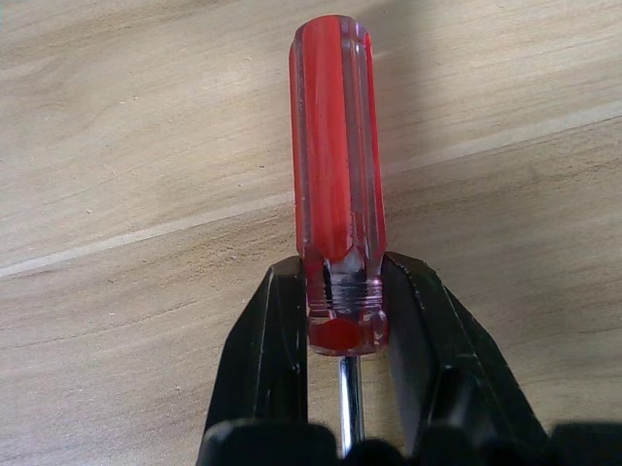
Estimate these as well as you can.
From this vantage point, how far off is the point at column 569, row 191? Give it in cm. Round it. 11 cm
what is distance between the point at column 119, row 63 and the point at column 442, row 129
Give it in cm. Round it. 11 cm
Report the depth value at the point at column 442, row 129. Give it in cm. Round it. 11 cm
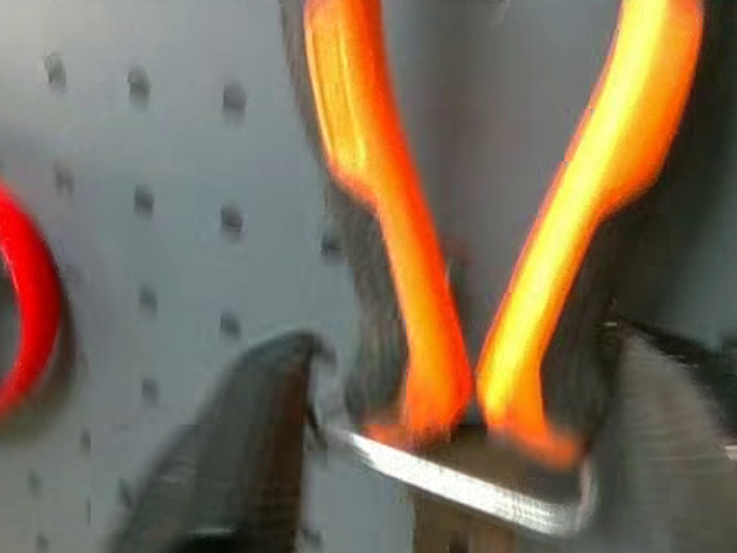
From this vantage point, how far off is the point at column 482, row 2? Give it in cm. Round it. 10 cm
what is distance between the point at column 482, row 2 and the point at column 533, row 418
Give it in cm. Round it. 7 cm
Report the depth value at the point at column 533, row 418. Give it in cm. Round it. 9 cm
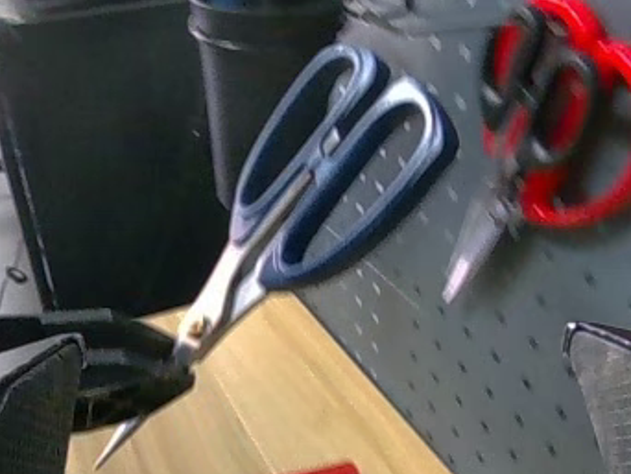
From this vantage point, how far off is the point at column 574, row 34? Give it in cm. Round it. 27 cm
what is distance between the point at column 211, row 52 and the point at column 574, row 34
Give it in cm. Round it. 17 cm
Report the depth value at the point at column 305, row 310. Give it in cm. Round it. 60 cm
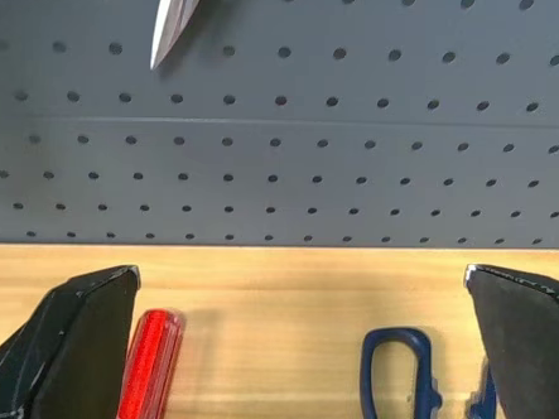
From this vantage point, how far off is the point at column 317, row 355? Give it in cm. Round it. 26 cm
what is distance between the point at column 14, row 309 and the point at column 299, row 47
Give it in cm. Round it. 21 cm
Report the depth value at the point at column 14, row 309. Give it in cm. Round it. 27 cm
